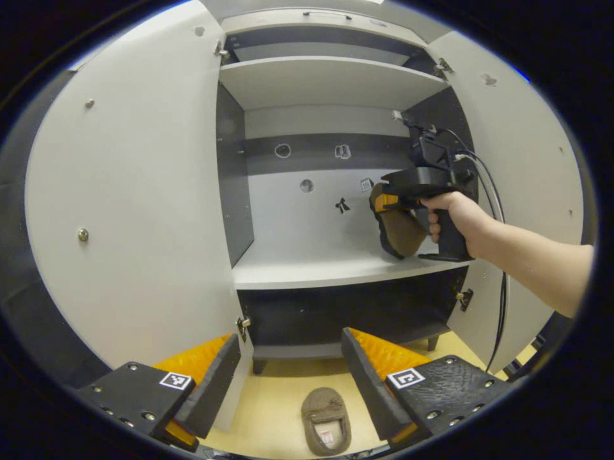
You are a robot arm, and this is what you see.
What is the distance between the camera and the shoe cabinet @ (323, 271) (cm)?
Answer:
~34.3 cm
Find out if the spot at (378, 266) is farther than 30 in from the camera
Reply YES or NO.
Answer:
NO
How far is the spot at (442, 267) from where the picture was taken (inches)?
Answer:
~12.5 in
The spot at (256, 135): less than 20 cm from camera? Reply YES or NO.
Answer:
NO
